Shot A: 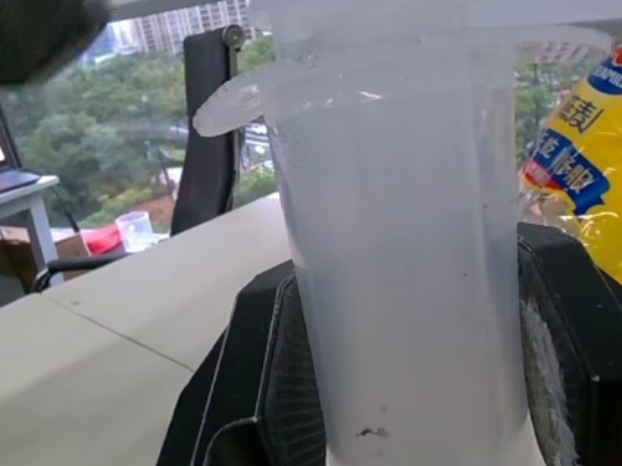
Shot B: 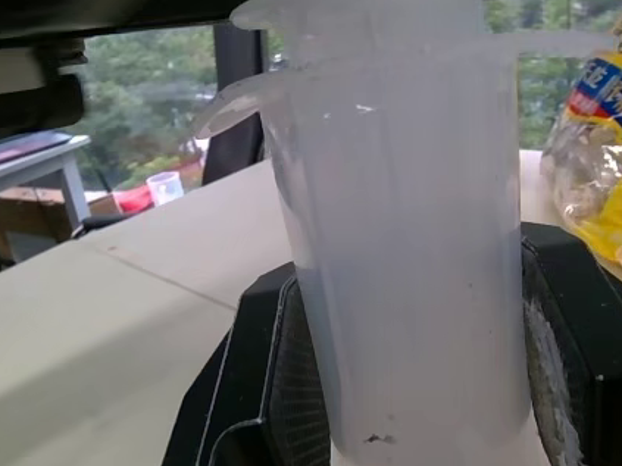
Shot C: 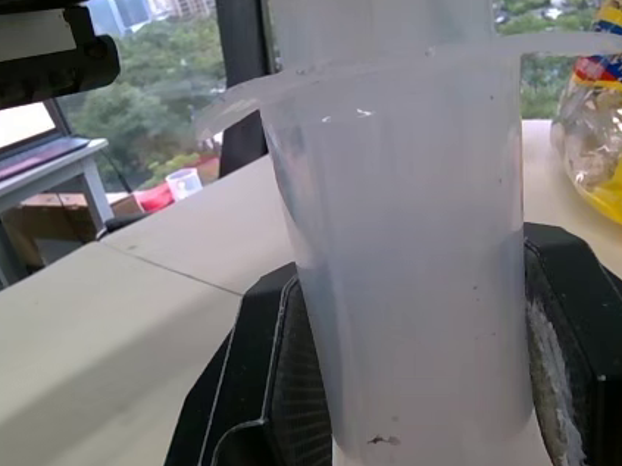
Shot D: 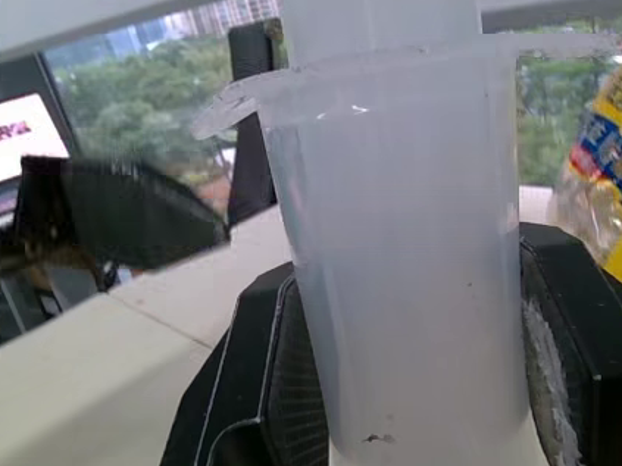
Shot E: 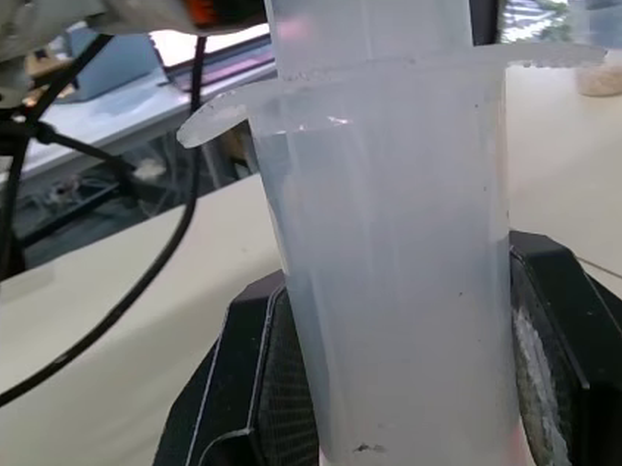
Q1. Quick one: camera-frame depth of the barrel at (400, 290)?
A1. 76 mm

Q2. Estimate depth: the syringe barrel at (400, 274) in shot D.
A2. 75 mm

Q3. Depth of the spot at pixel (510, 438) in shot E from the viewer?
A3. 82 mm

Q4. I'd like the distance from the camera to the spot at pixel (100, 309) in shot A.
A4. 512 mm

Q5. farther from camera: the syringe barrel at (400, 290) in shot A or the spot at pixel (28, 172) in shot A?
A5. the spot at pixel (28, 172) in shot A

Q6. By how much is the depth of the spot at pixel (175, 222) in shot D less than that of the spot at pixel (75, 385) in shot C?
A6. 210 mm

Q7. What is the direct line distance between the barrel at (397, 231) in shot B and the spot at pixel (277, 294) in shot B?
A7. 21 mm

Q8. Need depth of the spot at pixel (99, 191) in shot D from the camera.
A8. 145 mm

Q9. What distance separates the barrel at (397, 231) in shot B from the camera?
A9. 75 mm

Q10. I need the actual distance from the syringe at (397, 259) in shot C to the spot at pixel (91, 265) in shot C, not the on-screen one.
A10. 484 mm

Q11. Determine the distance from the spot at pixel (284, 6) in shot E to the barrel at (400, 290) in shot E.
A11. 41 mm

